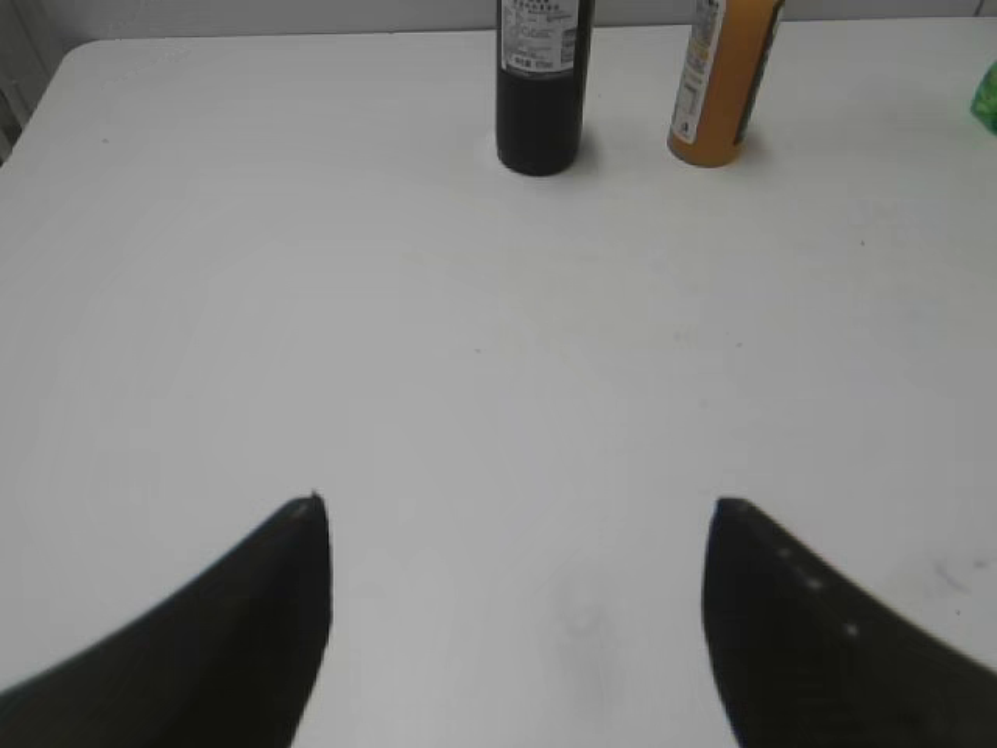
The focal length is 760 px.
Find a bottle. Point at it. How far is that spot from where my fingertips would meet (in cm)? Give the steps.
Where the fingertips would meet: pixel (516, 559), depth ≈ 12.0 cm
Bottle: pixel (732, 38), depth ≈ 45.6 cm
Ahead = object depth - fingertip depth = 45.6 - 12.0 = 33.6 cm
Right of the fingertips ≈ 13.4 cm
Down from the fingertips ≈ -21.8 cm
Straight-line distance = sqrt(ahead^2 + right^2 + down^2) = sqrt(33.6^2 + 13.4^2 + (-21.8)^2) = 42.2 cm
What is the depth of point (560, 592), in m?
0.323
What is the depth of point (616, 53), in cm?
62.8
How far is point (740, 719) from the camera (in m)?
0.105
